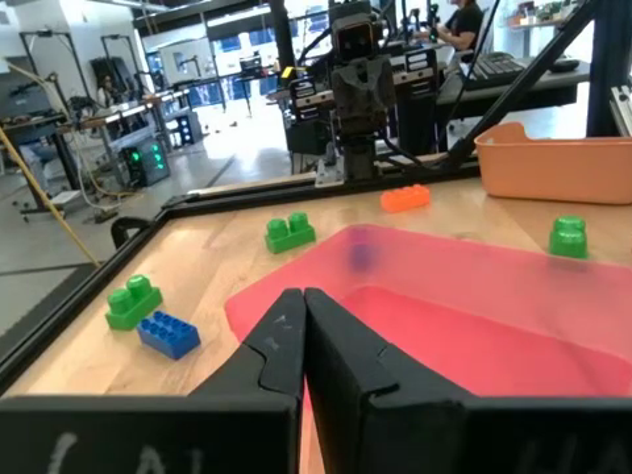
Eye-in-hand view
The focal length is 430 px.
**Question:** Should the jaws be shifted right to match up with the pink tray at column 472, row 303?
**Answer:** yes

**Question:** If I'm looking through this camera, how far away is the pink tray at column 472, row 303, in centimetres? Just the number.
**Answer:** 37.2

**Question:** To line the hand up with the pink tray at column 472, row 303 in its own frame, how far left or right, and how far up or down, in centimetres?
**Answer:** 17.1 to the right, then 12.3 down

